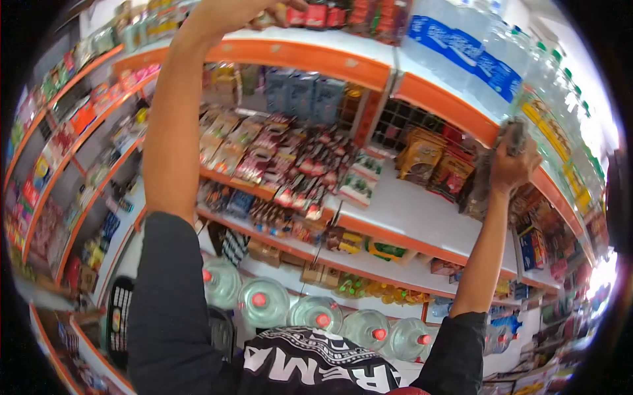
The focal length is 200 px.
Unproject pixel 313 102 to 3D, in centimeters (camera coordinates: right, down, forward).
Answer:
(-0.3, -35.4, 67.2)

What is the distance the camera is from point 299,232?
2.826ft

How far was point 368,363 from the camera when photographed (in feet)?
0.707

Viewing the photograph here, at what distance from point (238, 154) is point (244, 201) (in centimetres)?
32.9

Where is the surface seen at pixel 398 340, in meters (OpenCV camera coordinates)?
(0.460, 0.762, 0.834)

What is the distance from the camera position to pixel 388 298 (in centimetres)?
107.2

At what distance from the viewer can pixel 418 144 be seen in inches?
22.65

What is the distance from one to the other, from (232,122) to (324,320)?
2.831 feet

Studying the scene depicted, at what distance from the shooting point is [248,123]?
651 mm

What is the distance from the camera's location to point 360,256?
0.900 metres

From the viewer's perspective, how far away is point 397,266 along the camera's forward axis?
88.7cm

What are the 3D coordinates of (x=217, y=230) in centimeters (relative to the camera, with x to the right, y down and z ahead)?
(-58.0, 18.1, 110.5)

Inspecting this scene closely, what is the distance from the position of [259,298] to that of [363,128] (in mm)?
785

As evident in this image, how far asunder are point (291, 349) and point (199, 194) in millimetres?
847

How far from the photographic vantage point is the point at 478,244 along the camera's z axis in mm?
255

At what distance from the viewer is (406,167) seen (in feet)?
2.083
